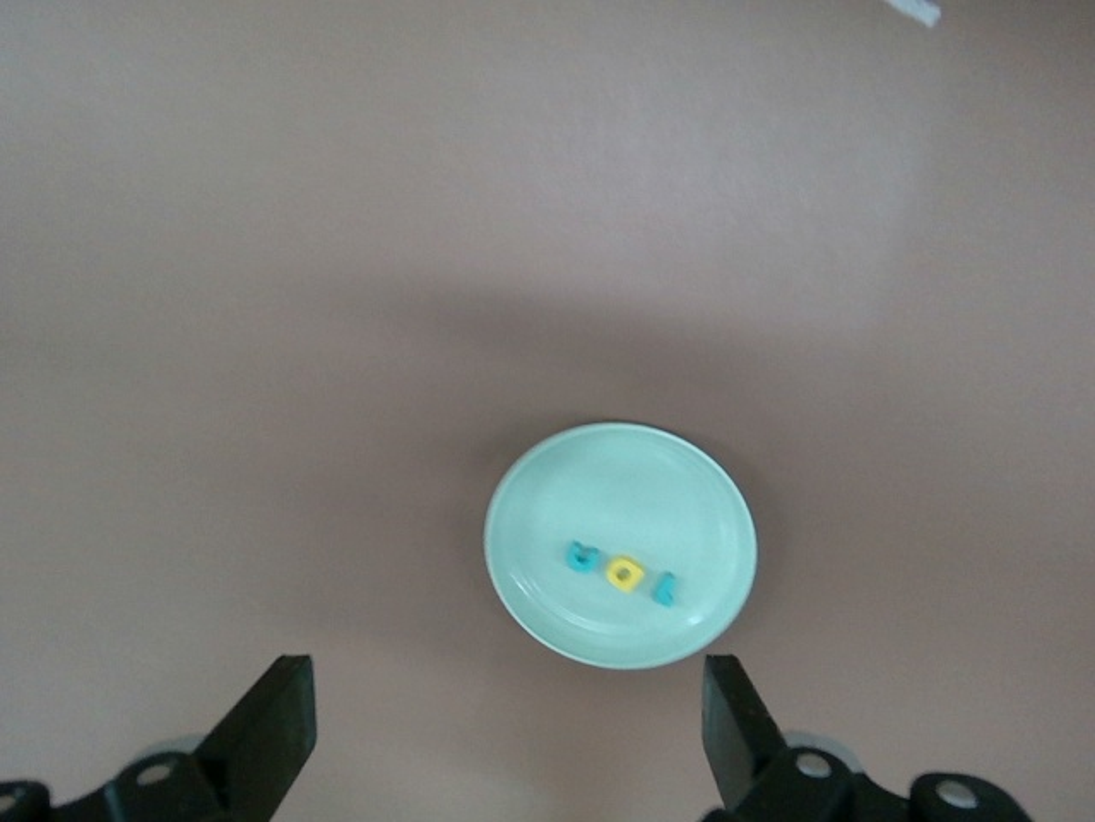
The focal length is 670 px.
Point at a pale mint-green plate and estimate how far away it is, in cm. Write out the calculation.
Pixel: (625, 488)
Edges: (486, 546), (755, 546)
Size in pixels = 755 - 486 = 269 px
Actual size ~ 19.7 cm
Depth = focal length * actual size / size in pixels = 670 * 19.7 / 269 = 49.1 cm
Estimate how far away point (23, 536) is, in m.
0.585
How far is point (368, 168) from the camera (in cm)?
45.7
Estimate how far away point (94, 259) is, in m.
0.502
